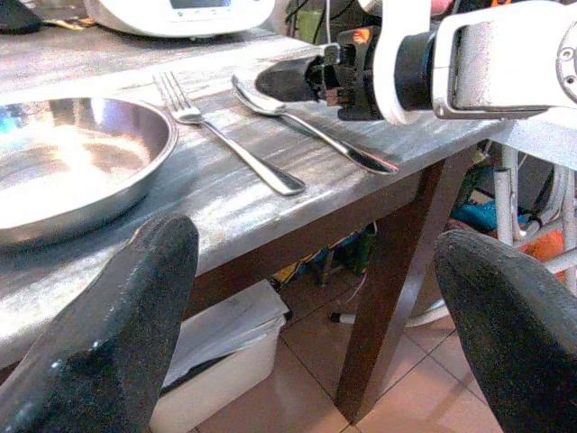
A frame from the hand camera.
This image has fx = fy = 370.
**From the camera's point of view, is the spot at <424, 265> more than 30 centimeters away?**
yes

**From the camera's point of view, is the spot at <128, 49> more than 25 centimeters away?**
yes

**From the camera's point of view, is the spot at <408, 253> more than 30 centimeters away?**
yes

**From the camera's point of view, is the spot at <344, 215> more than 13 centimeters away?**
yes

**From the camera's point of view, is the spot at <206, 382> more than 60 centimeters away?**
yes

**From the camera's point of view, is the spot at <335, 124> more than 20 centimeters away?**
yes

